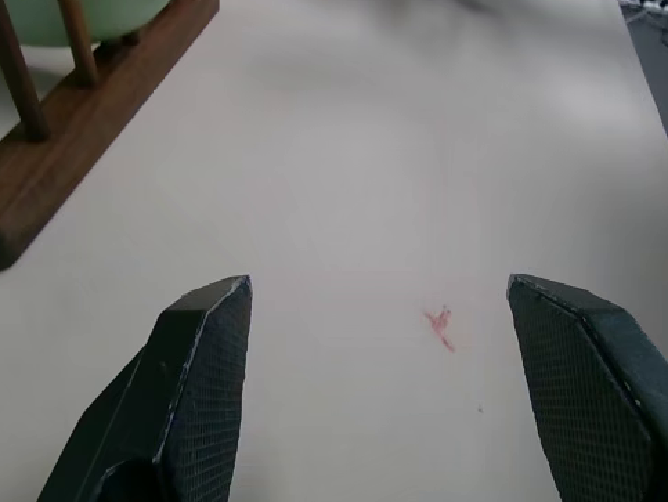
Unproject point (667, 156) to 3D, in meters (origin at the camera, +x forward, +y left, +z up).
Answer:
(0.277, -0.172, 0.049)

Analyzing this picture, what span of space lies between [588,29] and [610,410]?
0.365m

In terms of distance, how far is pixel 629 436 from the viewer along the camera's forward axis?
6.4cm

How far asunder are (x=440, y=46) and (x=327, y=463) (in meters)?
0.258

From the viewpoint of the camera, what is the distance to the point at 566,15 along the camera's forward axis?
0.369 metres

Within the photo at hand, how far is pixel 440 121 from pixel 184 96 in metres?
0.128

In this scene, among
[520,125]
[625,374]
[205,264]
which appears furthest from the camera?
[520,125]

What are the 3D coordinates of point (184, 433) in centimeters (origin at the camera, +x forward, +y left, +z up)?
(6.7, 1.8, -2.3)

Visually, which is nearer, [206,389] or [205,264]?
[206,389]

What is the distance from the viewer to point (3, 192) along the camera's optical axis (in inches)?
7.38

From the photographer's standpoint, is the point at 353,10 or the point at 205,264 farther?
the point at 353,10

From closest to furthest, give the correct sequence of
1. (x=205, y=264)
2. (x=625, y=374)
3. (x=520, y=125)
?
(x=625, y=374), (x=205, y=264), (x=520, y=125)

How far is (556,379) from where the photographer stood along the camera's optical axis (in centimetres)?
8.5

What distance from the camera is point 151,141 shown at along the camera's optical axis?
0.241 meters

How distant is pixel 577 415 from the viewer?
0.077 m

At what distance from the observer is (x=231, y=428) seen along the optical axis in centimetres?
8.7

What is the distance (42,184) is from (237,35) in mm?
158

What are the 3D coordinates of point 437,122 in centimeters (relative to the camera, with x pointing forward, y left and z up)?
(27.3, -5.2, 6.5)

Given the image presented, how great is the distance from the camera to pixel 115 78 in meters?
0.243

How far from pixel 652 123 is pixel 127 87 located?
274 mm

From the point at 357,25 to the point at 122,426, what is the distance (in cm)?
31.2

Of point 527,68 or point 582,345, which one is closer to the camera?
point 582,345

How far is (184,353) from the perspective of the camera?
7.1cm
